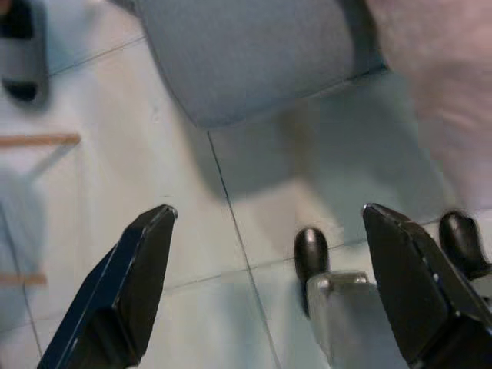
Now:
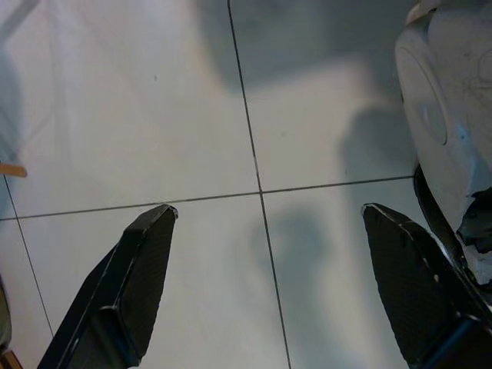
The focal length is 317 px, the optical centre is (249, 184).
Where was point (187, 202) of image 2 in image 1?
[192, 284]
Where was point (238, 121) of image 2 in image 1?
[226, 222]
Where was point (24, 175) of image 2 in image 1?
[44, 282]
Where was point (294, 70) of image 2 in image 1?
[259, 187]
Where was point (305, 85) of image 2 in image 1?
[267, 196]
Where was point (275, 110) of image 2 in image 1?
[250, 213]
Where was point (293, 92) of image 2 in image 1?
[260, 201]
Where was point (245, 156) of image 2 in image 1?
[233, 245]
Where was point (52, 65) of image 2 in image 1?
[77, 194]
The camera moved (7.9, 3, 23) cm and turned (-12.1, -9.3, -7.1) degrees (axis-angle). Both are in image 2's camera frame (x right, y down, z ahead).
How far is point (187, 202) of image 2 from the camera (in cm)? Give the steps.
Match in image 1: (192, 284)
Lens distortion: small
With the camera's turn undone = (192, 284) rotated by (12.1, 9.3, 7.1) degrees = (238, 209)
Parallax in x = 238 - 187 = 51 px
Pixels from centre = 238 - 249 = -11 px
Depth = (focal length · move right - pixels from centre · move ahead) / parallax = (317 · 7.9 - (-11) · 23) / 51 = (2504.3 - (-253)) / 51 = 2757.3 / 51 = 54.1 cm
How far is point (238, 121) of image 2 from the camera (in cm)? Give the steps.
Match in image 1: (226, 222)
Lens distortion: small
With the camera's turn undone = (226, 222) rotated by (12.1, 9.3, 7.1) degrees = (277, 155)
Parallax in x = 277 - 238 = 39 px
Pixels from centre = 277 - 249 = 28 px
Depth = (focal length · move right - pixels from centre · move ahead) / parallax = (317 · 7.9 - 28 · 23) / 39 = (2504.3 - 644) / 39 = 1860.3 / 39 = 47.7 cm
